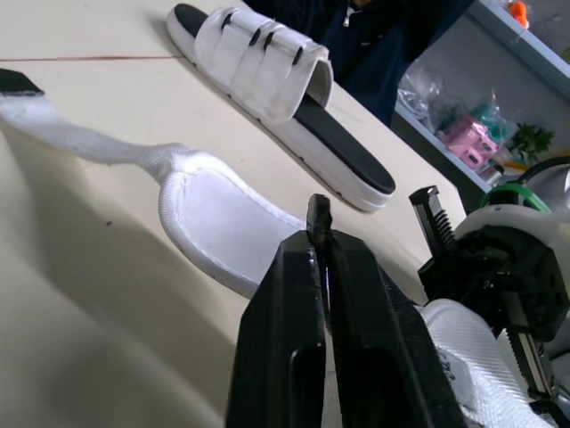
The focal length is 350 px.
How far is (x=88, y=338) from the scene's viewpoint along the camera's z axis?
0.114m

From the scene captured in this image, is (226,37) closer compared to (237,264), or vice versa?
(237,264)

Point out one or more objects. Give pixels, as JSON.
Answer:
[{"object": "cluttered shelf", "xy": [526, 45]}]

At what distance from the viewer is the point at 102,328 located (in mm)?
119

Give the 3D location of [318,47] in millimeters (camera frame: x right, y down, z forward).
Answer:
(26, -136, 285)

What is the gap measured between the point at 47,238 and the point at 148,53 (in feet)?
0.715

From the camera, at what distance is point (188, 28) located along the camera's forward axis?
0.982 feet

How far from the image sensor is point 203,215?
11.8 cm

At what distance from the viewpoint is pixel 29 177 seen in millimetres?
143

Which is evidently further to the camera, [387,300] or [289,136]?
[289,136]

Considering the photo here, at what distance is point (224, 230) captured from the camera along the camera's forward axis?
0.394ft

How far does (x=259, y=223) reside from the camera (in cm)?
13.3

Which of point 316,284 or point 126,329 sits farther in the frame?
point 126,329

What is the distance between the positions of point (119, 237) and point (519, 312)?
0.610 feet

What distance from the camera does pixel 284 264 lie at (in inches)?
2.92

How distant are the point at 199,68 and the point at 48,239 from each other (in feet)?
0.719

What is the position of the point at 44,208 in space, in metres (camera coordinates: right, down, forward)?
(-0.097, -0.002, 0.138)

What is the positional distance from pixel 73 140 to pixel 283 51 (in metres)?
0.184
